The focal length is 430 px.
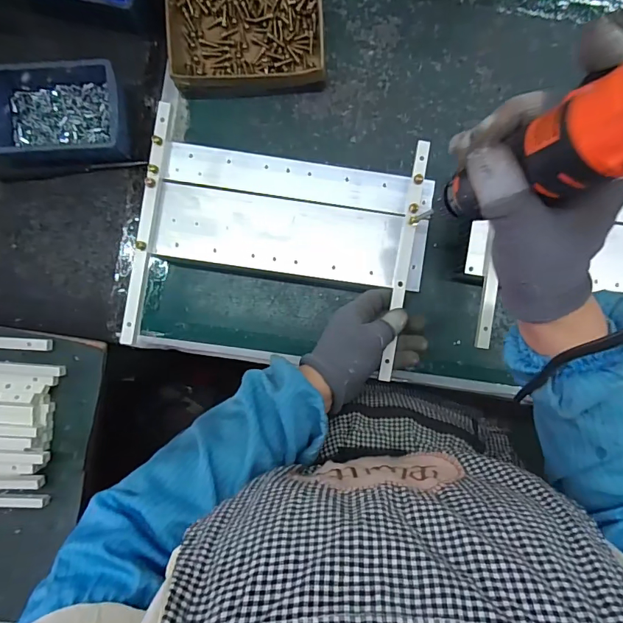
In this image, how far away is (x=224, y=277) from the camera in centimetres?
51.1

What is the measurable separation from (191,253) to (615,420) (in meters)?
0.396

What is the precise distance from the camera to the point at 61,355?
52.2 cm

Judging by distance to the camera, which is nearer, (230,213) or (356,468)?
(356,468)

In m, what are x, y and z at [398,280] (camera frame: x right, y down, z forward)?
(0.092, -0.032, 0.439)

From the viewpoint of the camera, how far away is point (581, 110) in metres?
0.163

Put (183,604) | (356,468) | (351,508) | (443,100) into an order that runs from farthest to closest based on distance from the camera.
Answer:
(443,100) > (356,468) > (351,508) > (183,604)

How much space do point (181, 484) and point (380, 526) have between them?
0.166 m

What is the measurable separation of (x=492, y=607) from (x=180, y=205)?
428mm

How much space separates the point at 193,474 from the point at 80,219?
14.38 inches

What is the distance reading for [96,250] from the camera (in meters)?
0.531

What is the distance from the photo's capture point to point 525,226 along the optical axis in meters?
0.215

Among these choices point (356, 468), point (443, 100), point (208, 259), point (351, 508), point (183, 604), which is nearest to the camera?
point (183, 604)

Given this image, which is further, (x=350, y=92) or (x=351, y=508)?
(x=350, y=92)

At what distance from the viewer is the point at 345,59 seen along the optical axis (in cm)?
51.1

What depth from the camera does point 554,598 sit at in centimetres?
18.3

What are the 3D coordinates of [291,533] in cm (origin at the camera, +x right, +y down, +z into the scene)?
(-0.9, 11.2, 21.6)

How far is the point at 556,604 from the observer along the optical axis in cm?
18.0

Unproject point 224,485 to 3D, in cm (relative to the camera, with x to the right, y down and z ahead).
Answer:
(-6.3, 12.9, 32.1)

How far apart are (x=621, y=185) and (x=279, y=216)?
12.50 inches

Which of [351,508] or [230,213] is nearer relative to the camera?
[351,508]

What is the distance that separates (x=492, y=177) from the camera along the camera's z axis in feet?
0.669

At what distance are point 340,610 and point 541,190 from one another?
21.4 cm
